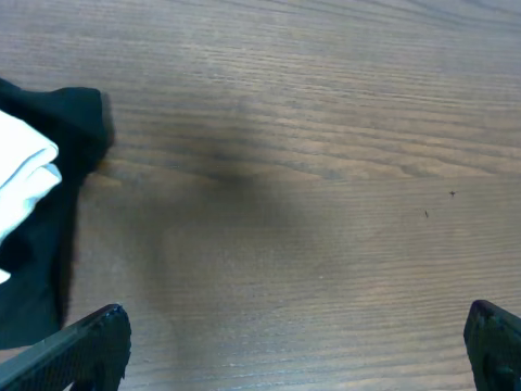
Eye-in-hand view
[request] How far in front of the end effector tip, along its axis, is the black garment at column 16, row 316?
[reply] Roughly 76 mm.
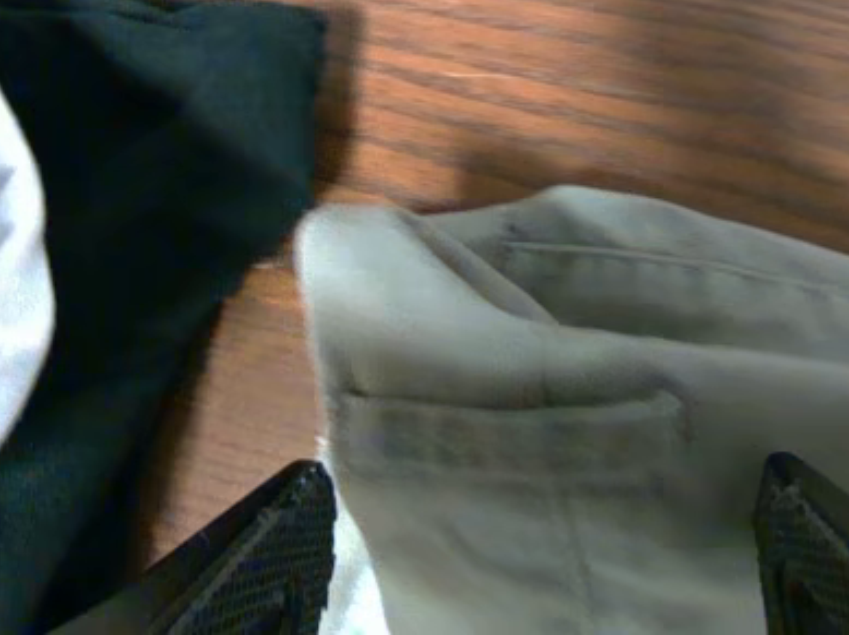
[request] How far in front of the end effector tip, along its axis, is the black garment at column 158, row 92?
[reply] Roughly 79 mm.
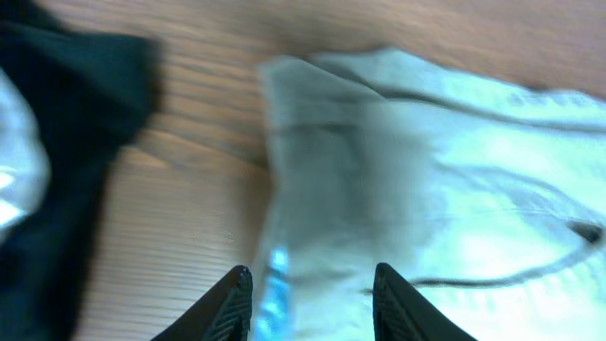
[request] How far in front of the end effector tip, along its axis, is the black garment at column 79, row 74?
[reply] Roughly 87 mm.
